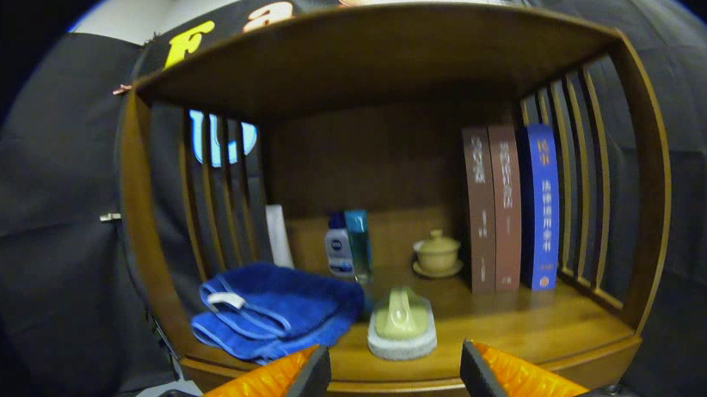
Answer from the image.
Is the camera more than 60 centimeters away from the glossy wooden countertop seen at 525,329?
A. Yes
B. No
B. No
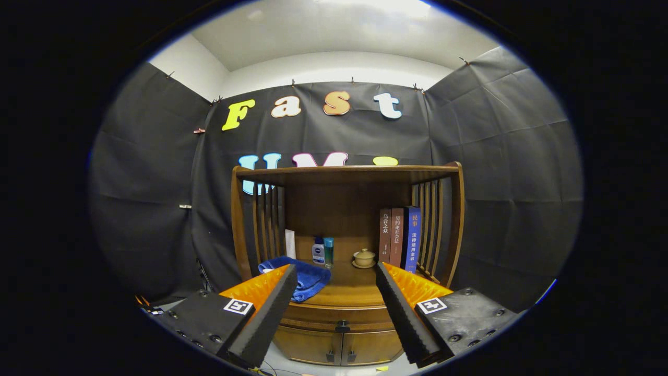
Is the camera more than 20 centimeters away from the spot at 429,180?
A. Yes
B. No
A. Yes
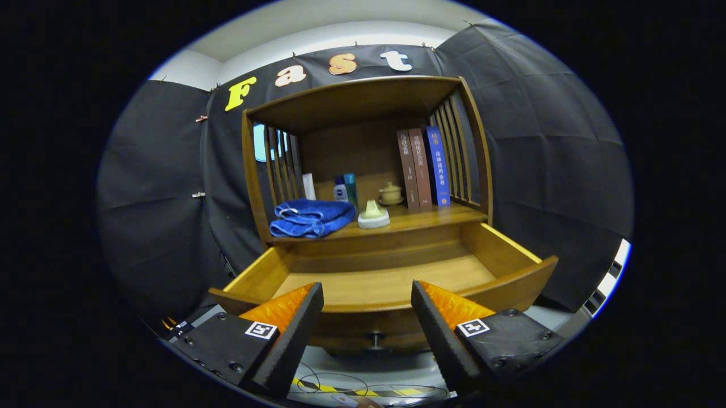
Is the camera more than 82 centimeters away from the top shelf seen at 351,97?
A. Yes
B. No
B. No
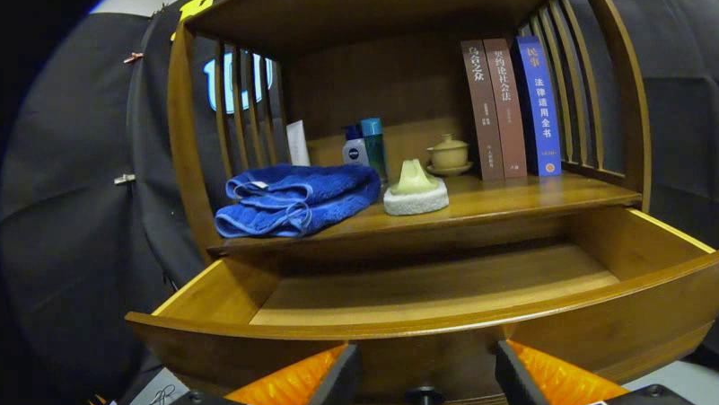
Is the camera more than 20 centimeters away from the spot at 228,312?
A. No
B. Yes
B. Yes
